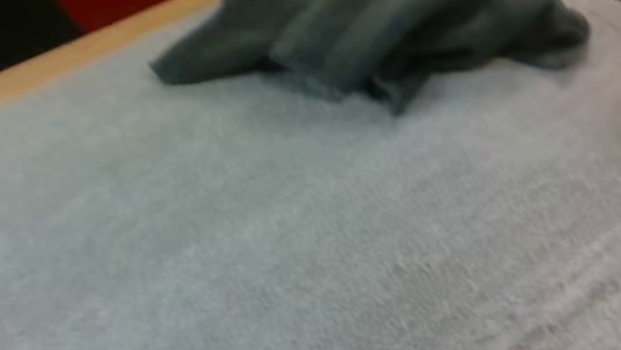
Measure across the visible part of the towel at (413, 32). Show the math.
Actual size ~ 28.8 cm
Edge pixels: (218, 9), (575, 52)
Size in pixels = sqrt((575 - 218)**2 + (52 - 9)**2) = 360 px
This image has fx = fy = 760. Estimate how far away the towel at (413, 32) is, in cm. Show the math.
Depth = focal length * actual size / size in pixels = 760 * 28.8 / 360 = 60.8 cm
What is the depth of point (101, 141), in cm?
55.6
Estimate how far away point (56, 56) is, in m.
0.62
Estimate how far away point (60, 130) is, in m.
0.57
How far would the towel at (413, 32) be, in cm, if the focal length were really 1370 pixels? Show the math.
Depth = focal length * actual size / size in pixels = 1370 * 28.8 / 360 = 109.6 cm
